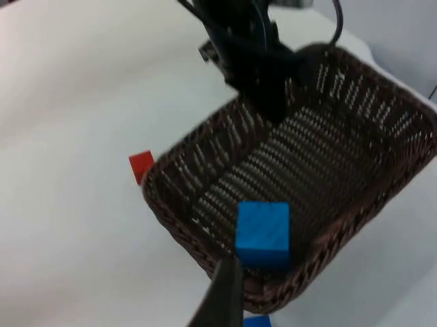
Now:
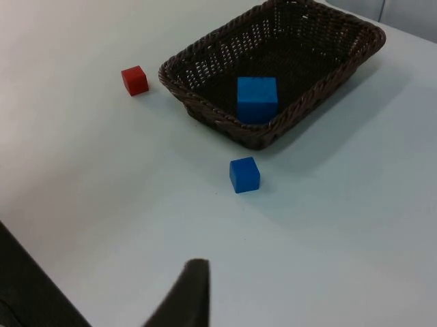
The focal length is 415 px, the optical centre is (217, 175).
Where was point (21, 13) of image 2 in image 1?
[24, 39]
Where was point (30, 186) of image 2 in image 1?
[18, 310]
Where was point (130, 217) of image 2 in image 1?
out of view
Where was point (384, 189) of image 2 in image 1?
out of view
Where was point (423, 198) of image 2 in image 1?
out of view
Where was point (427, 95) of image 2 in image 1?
out of view
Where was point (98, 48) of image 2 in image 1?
[109, 105]
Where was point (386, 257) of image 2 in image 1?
out of view
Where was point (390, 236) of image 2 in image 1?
out of view
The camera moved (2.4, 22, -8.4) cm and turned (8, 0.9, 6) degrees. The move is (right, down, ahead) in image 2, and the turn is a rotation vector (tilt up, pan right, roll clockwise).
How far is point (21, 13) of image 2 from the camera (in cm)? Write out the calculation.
Match in image 1: (24, 39)
Lens distortion: small
Corrected for the turn = (24, 39) rotated by (-8, -0.9, -6) degrees = (12, 120)
Parallax in y = 120 - 13 = 107 px
Pixels from centre = 120 - 175 = -55 px
Depth = (focal length * move down - pixels from centre * move ahead) / parallax = (415 * 22 - (-55) * (-8.4)) / 107 = (9130 - 462) / 107 = 8668 / 107 = 81.0 cm
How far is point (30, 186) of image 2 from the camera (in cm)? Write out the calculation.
Match in image 1: (18, 310)
Lens distortion: small
Corrected for the turn = (18, 310) rotated by (-8, -0.9, -6) degrees = (17, 401)
Parallax in y = 401 - 186 = 215 px
Pixels from centre = 401 - 175 = 226 px
Depth = (focal length * move down - pixels from centre * move ahead) / parallax = (415 * 22 - 226 * (-8.4)) / 215 = (9130 - (-1898.4)) / 215 = 11028.4 / 215 = 51.3 cm
